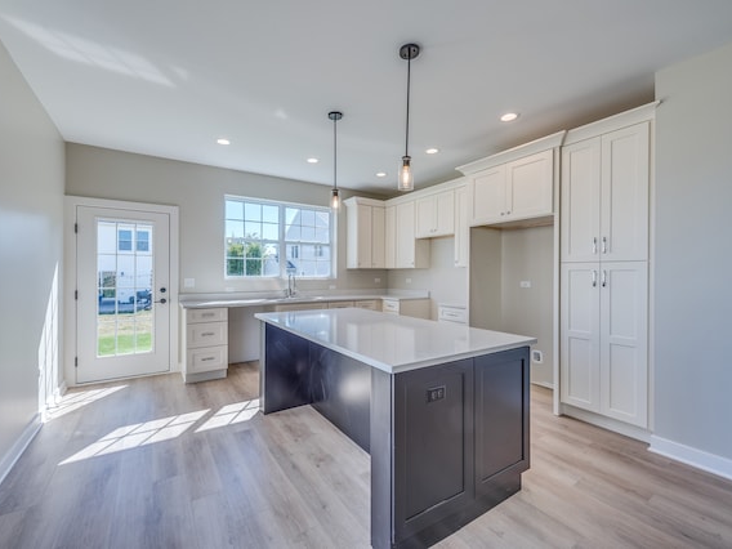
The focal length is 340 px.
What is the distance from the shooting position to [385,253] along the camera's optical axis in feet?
18.3

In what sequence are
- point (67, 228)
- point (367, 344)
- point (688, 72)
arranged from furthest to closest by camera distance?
point (67, 228) > point (688, 72) > point (367, 344)

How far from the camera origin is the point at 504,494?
1919 millimetres

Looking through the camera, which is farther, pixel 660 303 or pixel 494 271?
pixel 494 271

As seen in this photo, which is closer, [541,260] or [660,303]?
[660,303]

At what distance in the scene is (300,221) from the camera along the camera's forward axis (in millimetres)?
5214

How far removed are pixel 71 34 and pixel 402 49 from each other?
77.7 inches

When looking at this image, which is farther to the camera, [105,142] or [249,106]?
[105,142]

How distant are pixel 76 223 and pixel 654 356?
17.6 ft

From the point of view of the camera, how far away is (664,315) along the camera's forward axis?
244 cm

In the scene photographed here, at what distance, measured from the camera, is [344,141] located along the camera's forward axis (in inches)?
141

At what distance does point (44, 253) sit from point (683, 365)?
4.93 meters

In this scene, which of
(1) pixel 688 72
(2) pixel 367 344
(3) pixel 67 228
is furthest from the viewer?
(3) pixel 67 228

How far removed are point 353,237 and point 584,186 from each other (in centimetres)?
320

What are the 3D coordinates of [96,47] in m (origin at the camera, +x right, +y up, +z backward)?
(-1.69, 1.42, -2.05)

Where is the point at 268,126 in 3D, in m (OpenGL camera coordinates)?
(-0.93, 1.40, -3.20)

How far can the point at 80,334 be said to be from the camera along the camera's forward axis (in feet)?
11.7

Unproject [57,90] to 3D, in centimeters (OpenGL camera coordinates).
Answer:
(-239, 142, -253)

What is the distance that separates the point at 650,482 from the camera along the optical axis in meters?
2.11

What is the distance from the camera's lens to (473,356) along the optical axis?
1680mm

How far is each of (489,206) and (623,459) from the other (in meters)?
2.34

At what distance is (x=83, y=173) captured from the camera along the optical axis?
11.8ft

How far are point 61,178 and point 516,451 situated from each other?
4634mm
